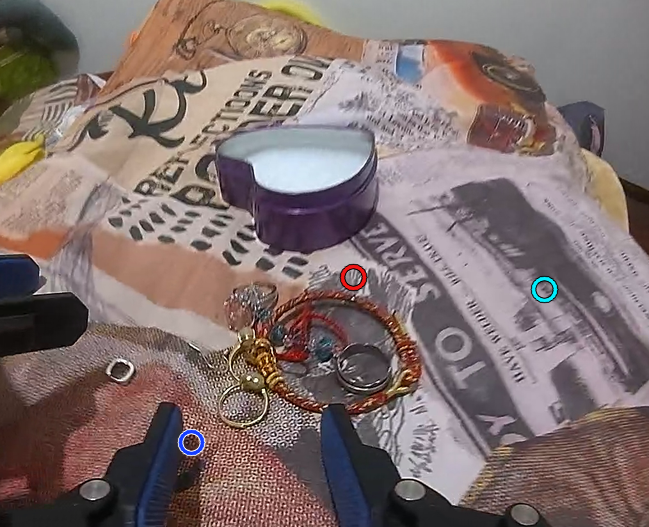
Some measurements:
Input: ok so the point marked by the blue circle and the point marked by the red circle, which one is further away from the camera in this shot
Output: the point marked by the red circle
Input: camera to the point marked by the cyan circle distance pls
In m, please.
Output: about 0.183 metres
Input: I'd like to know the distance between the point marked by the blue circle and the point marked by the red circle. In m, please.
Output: about 0.104 metres
